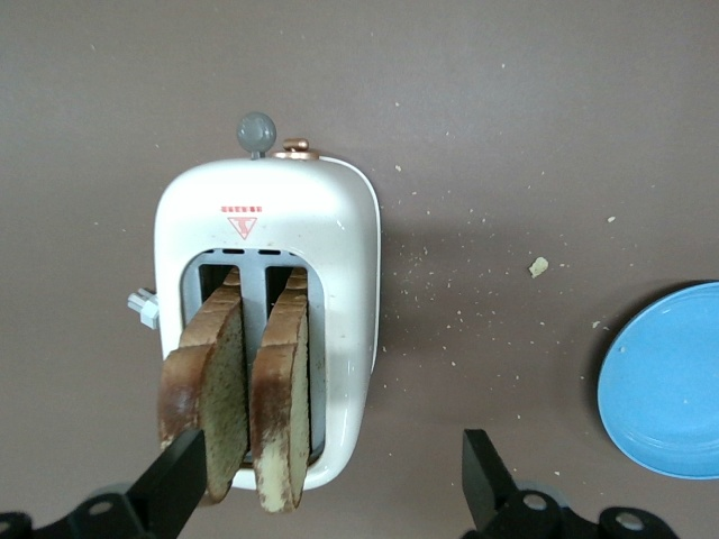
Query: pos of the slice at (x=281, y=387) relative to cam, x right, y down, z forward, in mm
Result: [-38, 53, 202]
